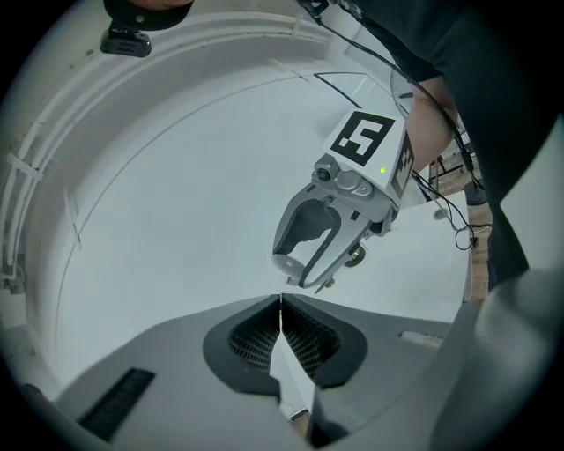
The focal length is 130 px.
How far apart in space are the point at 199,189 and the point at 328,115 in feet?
3.884

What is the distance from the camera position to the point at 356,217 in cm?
12.4

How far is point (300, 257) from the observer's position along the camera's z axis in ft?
2.242

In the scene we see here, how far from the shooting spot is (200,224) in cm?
60.2

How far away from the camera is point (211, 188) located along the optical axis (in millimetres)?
640

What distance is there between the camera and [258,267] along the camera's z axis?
0.633 meters

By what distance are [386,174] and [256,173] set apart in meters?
0.709

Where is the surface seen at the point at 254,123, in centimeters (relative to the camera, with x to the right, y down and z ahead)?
(-17.9, -70.0, 75.7)

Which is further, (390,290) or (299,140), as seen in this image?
(299,140)

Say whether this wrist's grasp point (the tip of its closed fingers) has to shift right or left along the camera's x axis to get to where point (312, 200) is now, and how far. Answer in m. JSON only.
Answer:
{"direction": "right", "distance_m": 0.033}

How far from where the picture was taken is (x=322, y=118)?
90.6cm

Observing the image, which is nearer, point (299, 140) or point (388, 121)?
point (388, 121)

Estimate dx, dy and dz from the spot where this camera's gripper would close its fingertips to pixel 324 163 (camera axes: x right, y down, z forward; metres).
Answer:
(0.039, -0.123, 0.022)

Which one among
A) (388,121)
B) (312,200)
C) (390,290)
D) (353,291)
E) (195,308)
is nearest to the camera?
(388,121)

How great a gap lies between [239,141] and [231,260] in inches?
27.30

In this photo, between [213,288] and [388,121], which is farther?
[213,288]

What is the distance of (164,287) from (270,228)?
634 millimetres

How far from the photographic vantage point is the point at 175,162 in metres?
0.609

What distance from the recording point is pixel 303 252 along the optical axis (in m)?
0.693

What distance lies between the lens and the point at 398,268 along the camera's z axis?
1.226 ft

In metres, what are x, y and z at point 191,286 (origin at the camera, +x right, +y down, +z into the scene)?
(-0.432, 0.288, 0.546)

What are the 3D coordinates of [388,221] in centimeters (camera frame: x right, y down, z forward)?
(12.0, -0.7, 12.6)

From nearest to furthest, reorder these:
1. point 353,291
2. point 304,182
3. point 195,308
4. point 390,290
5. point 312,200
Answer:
point 312,200 < point 390,290 < point 353,291 < point 195,308 < point 304,182

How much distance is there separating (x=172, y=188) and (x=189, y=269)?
44.5 centimetres

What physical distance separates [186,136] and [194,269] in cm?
79.9

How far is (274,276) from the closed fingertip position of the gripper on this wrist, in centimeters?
56.6

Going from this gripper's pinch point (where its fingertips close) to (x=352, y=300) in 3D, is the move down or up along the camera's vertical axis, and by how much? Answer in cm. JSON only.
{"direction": "down", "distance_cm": 23.2}
